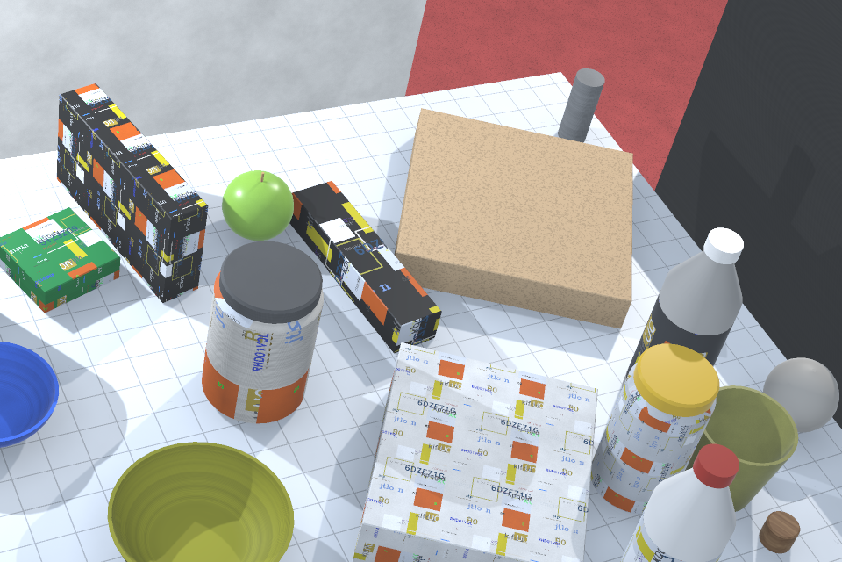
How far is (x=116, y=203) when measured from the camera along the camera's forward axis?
1392 millimetres

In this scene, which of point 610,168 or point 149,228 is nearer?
point 149,228

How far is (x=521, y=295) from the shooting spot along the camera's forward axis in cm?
145.8

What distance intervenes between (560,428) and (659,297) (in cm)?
14.9

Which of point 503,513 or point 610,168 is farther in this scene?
point 610,168

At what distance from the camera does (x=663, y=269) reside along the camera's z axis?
60.89 inches

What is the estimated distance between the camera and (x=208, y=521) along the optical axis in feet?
4.038

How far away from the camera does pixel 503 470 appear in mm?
1246

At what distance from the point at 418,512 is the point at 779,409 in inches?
13.23

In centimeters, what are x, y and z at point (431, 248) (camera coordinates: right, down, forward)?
(0.9, -2.9, 144.8)

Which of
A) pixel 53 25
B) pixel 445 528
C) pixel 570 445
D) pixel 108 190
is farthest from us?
pixel 53 25

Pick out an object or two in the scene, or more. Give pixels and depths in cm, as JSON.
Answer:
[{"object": "box", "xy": [518, 219], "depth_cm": 150.1}]

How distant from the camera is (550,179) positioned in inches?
61.08

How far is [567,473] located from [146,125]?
91.4 cm

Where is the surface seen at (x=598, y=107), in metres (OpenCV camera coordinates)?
(0.371, -0.362, 3.285)

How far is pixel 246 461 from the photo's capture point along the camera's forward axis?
124.1 cm

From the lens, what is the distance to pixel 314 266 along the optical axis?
126.2cm

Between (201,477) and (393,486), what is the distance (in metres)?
0.156
